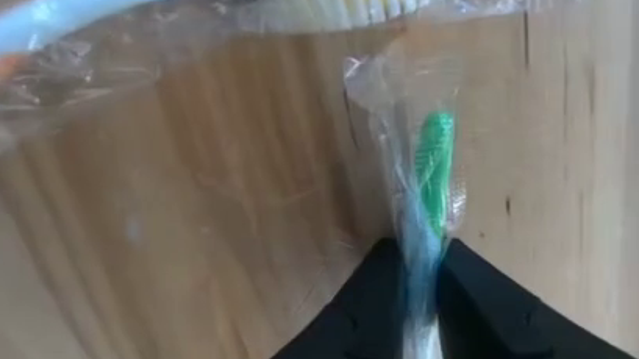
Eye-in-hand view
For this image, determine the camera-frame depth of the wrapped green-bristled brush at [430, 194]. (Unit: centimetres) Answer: About 8.1 cm.
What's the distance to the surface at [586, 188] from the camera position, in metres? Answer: Close to 0.083 m.
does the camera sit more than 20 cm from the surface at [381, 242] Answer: no
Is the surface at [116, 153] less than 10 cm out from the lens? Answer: yes
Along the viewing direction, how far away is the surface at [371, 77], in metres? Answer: Somewhere near 0.070 m.
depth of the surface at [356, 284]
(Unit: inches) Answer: Its depth is about 3.2 in.
